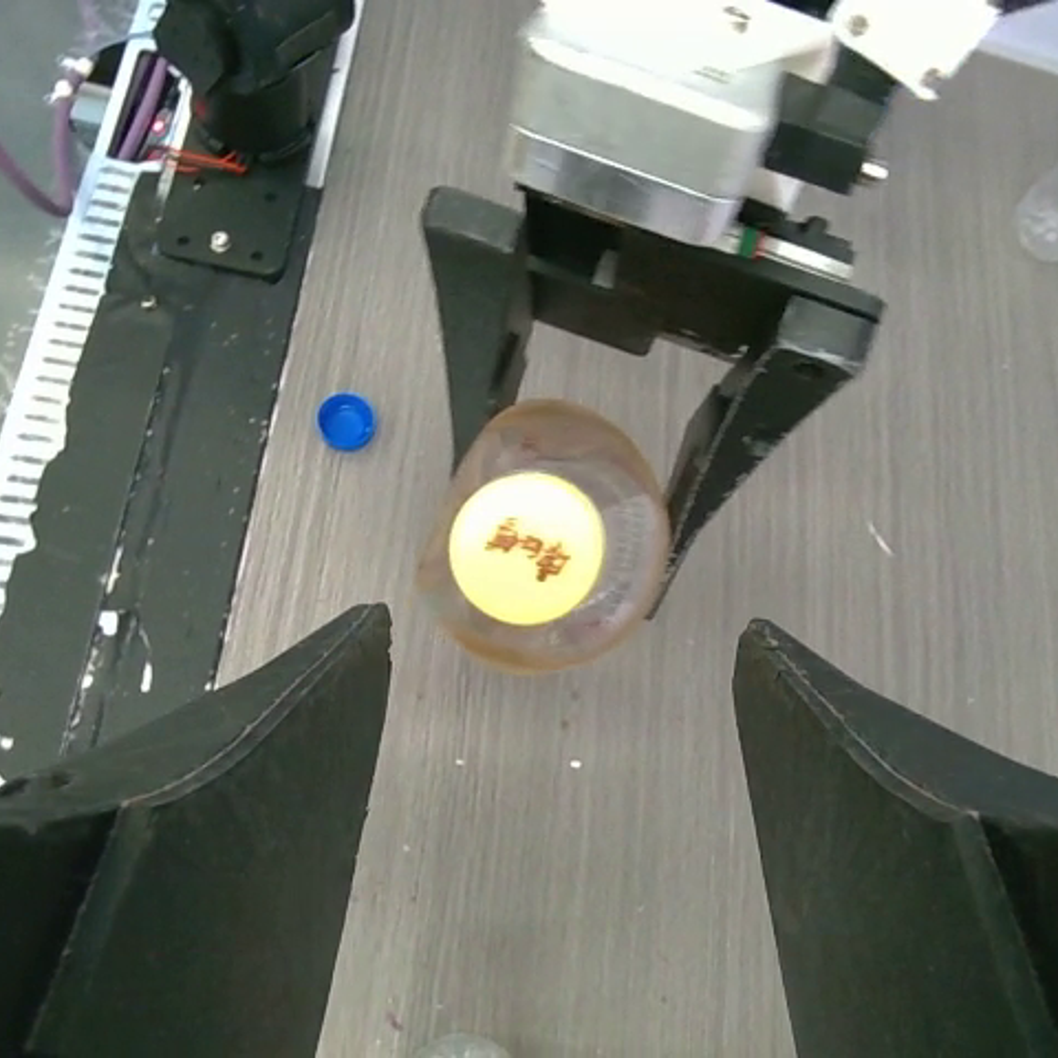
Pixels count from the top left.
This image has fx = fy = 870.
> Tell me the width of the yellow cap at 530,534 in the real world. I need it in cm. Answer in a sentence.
From the image, the width of the yellow cap at 530,534 is estimated at 3.0 centimetres.
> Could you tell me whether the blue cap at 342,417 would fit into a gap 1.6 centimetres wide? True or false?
false
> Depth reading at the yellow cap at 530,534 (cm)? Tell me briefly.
The depth at the yellow cap at 530,534 is 16.8 centimetres.
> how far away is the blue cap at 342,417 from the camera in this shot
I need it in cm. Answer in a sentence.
The estimated depth of the blue cap at 342,417 from the camera is 47.7 centimetres.
